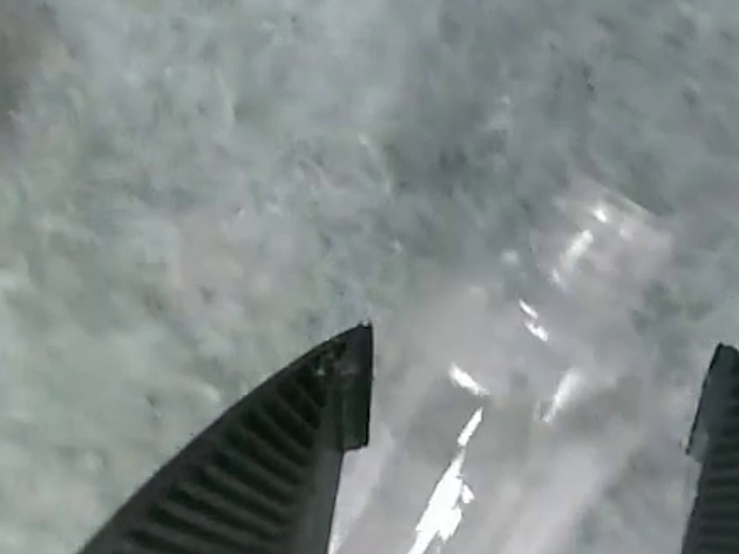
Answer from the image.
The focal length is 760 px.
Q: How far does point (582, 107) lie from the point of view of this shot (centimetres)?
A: 13 centimetres
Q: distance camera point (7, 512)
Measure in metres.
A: 0.17 metres
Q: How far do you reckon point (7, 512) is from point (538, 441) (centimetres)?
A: 11 centimetres
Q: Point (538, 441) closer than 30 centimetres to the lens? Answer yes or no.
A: yes
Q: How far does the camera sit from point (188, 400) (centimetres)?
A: 16 centimetres
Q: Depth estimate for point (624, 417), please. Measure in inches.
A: 6 inches
